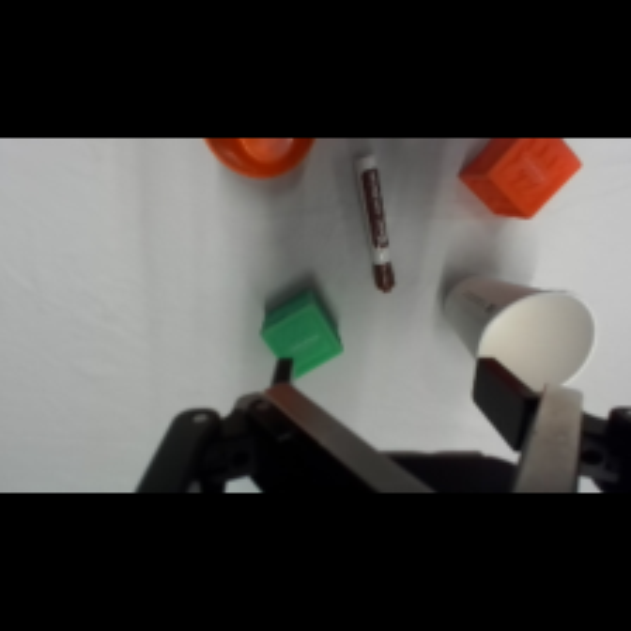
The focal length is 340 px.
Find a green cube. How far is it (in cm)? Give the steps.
Location: (300, 330)
Edges: (275, 351), (328, 319)
Apparent size = √((328 - 275)² + (351 - 319)²) = 62 px
Actual size ≈ 5.6 cm
Distance from the camera = focal length · actual size / apparent size = 340 · 5.6 / 62 = 30.7 cm
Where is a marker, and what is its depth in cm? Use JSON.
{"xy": [367, 170], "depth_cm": 29.2}
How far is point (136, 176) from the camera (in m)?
0.299
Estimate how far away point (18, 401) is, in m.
0.364
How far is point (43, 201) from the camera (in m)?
0.302
